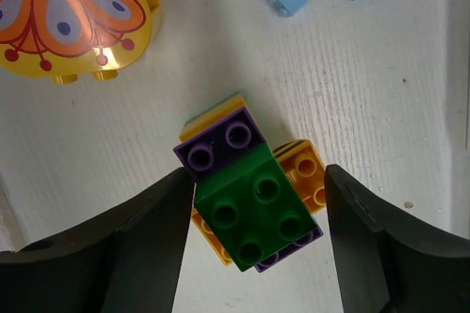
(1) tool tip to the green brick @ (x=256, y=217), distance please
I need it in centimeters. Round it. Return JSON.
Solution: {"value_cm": 3}
